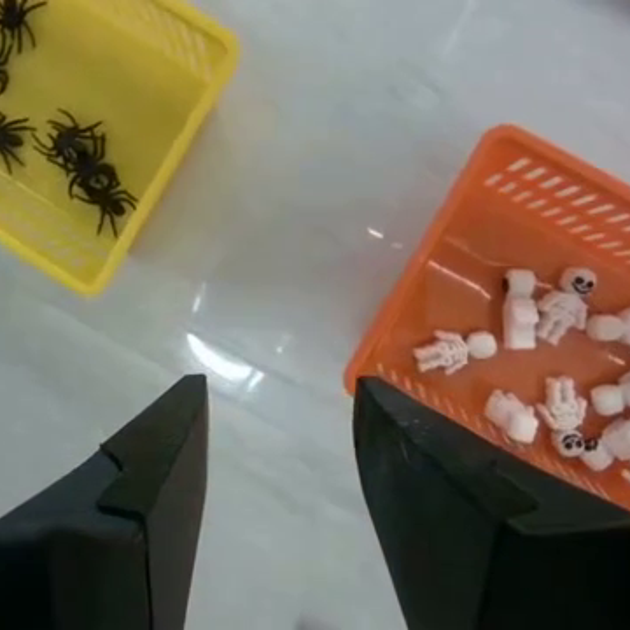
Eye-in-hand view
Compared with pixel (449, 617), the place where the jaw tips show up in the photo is higher.
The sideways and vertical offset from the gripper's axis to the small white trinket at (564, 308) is 13 cm to the right and 3 cm down.
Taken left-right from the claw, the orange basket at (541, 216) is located 12 cm to the right.
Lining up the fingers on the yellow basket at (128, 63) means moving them 6 cm to the left and 7 cm up.
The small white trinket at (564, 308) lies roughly 19 cm from the fingertips.
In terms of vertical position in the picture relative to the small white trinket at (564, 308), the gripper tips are further down.
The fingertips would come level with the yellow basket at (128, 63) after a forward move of 19 cm.
